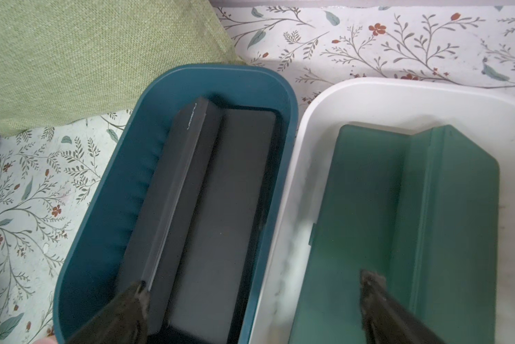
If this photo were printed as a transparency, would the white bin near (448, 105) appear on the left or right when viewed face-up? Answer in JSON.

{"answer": "right"}

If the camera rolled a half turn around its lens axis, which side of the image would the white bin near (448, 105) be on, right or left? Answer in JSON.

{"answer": "left"}

